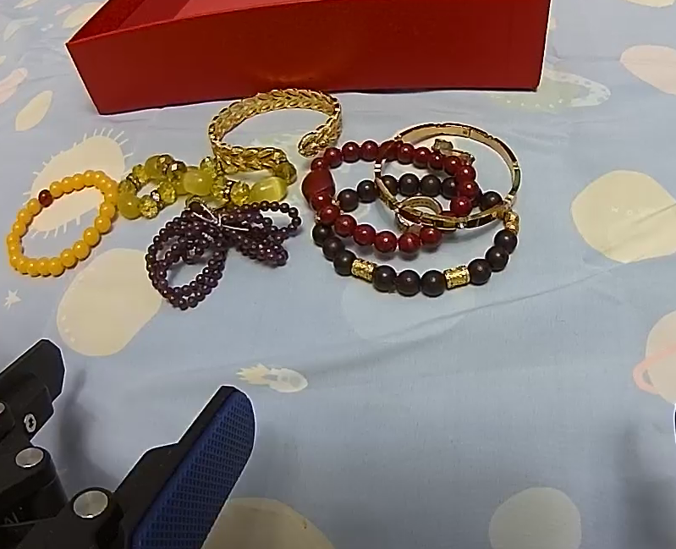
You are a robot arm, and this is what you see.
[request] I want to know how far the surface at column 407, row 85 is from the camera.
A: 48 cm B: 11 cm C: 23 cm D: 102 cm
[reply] C
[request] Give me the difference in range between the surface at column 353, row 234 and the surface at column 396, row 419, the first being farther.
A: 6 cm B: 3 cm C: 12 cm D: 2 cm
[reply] B
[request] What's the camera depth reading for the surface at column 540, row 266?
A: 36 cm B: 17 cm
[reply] B
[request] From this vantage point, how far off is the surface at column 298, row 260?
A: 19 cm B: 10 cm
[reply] A
